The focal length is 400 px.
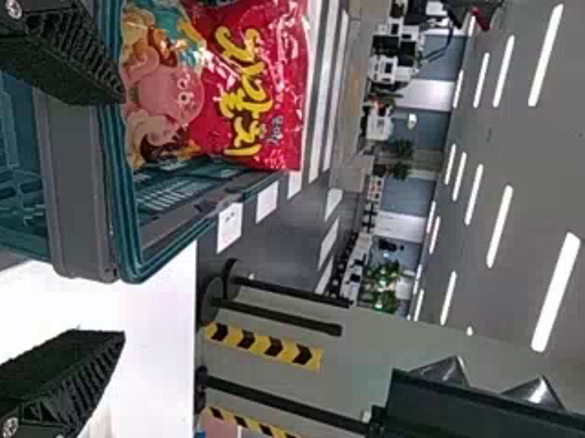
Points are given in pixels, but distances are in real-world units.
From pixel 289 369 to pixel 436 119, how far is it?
12.420m

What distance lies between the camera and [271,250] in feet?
13.052

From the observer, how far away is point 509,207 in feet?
19.108

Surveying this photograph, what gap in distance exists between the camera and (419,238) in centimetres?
1414.3

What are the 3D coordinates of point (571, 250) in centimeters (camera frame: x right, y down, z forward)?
(250.6, 28.8, 367.6)

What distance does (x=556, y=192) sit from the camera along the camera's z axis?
4.281 meters

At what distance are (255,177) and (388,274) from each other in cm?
1075.8

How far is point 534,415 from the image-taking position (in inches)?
60.50

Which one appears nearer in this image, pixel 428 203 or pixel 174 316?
pixel 174 316

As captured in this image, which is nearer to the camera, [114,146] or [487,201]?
[114,146]

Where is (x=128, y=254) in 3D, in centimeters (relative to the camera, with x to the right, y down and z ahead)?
(-8.2, 1.8, 19.5)

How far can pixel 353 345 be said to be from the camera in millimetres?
2658

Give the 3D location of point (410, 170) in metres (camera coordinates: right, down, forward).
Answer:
(4.004, -1.662, 13.754)

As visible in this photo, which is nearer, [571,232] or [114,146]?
[114,146]

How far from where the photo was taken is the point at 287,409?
5.447 ft

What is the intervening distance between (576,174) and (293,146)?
4.406 meters

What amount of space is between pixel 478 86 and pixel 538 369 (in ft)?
29.317

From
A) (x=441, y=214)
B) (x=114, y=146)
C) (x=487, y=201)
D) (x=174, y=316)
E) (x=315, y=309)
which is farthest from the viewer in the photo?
(x=441, y=214)

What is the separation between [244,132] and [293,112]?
66 millimetres

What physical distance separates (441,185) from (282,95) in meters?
13.440

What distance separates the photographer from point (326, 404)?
2.525 metres

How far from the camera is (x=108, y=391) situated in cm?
47.2

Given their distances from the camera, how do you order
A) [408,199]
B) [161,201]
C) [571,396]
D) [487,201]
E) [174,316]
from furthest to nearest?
[408,199] > [487,201] > [571,396] > [174,316] > [161,201]
